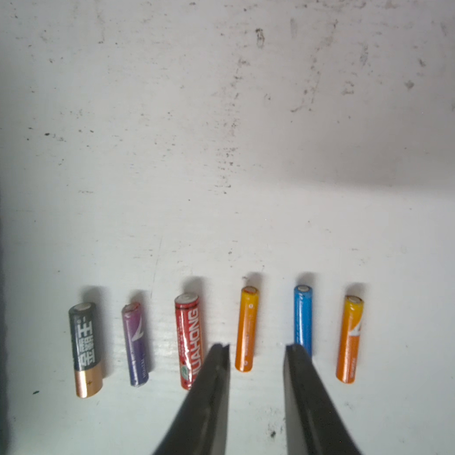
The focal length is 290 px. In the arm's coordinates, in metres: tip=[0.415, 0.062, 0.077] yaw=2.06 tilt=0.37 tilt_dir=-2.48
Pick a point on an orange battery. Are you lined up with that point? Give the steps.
Orange battery: at (352, 311)
Where the gripper would land: (258, 278)
Gap right in the picture ≈ 0.050 m
Gap up in the picture ≈ -0.013 m
Picture right, in the arm's axes = (cos(yaw), sin(yaw)) = (cos(2.06), sin(2.06)) = (-0.470, 0.883)
Picture up, in the arm's axes = (-sin(yaw), cos(yaw)) = (-0.883, -0.470)
Move = gap right · picture right + gap up · picture up = 0.050 · (-0.470, 0.883) + (-0.013) · (-0.883, -0.470) = (-0.012, 0.050) m
Goal = tip + move = (0.415, 0.062) + (-0.012, 0.050) = (0.403, 0.112) m
Length of the move = √((-0.012)² + 0.050²) = 0.051 m
Lined up (within 0.02 m)? 0.051 ≥ 0.02, so no
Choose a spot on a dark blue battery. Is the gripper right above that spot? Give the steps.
Dark blue battery: at (133, 315)
Where the gripper would land: (258, 278)
Gap right in the picture ≈ -0.068 m
Gap up in the picture ≈ -0.019 m
Picture right, in the arm's axes = (cos(yaw), sin(yaw)) = (cos(2.06), sin(2.06)) = (-0.470, 0.883)
Picture up, in the arm's axes = (-sin(yaw), cos(yaw)) = (-0.883, -0.470)
Move = gap right · picture right + gap up · picture up = -0.068 · (-0.470, 0.883) + (-0.019) · (-0.883, -0.470) = (0.049, -0.051) m
Goal = tip + move = (0.415, 0.062) + (0.049, -0.051) = (0.464, 0.011) m
Length of the move = √(0.049² + (-0.051)²) = 0.071 m
Lined up (within 0.02 m)? 0.071 ≥ 0.02, so no
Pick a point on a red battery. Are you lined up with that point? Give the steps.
Red battery: at (189, 324)
Where the gripper would land: (258, 278)
Gap right in the picture ≈ -0.036 m
Gap up in the picture ≈ -0.021 m
Picture right, in the arm's axes = (cos(yaw), sin(yaw)) = (cos(2.06), sin(2.06)) = (-0.470, 0.883)
Picture up, in the arm's axes = (-sin(yaw), cos(yaw)) = (-0.883, -0.470)
Move = gap right · picture right + gap up · picture up = -0.036 · (-0.470, 0.883) + (-0.021) · (-0.883, -0.470) = (0.035, -0.022) m
Goal = tip + move = (0.415, 0.062) + (0.035, -0.022) = (0.450, 0.040) m
Length of the move = √(0.035² + (-0.022)²) = 0.041 m
Lined up (within 0.02 m)? 0.041 ≥ 0.02, so no
